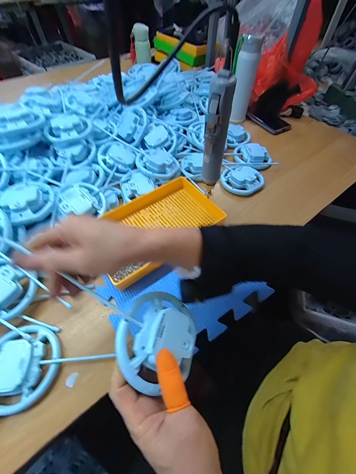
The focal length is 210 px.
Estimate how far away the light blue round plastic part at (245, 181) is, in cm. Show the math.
Opposite edges: (220, 180), (264, 180)
Real span across the view ≈ 11.0 cm
Span in the image = 264 - 220 = 44 px
Distance from the camera = focal length · real span / span in the image = 210 · 11.0 / 44 = 52.5 cm
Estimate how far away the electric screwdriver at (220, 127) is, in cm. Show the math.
Opposite edges: (225, 69), (206, 185)
Real span across the view ≈ 17.4 cm
Span in the image = √((225 - 206)² + (185 - 69)²) = 118 px
Distance from the camera = focal length · real span / span in the image = 210 · 17.4 / 118 = 31.0 cm
